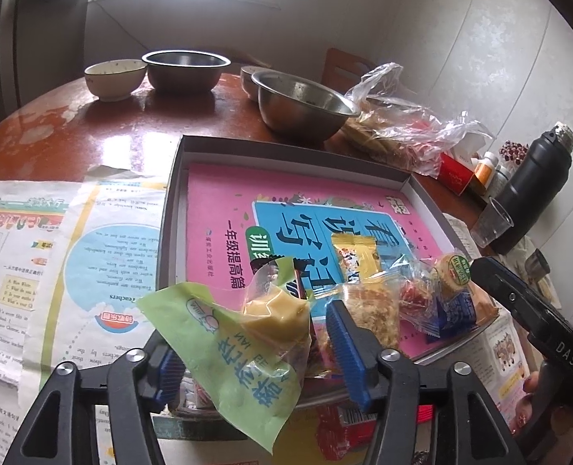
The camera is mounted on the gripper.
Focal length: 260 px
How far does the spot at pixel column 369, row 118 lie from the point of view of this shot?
~15.3 inches
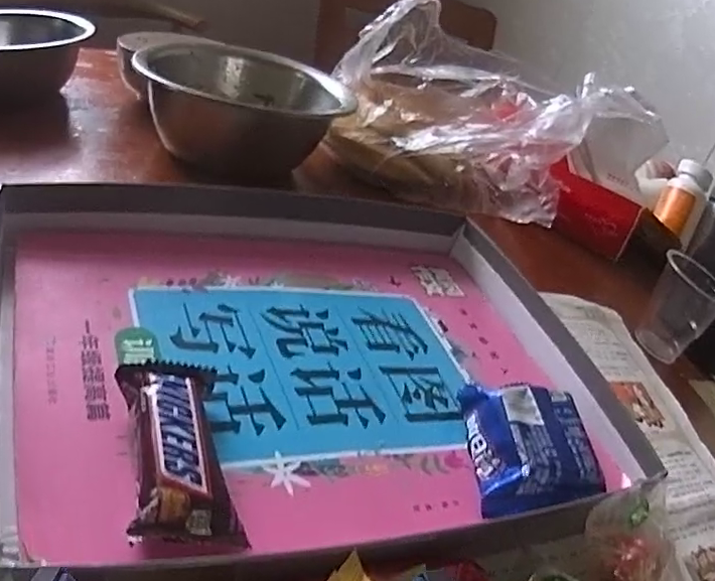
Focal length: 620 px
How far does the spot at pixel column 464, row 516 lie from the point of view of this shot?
~9.8 inches
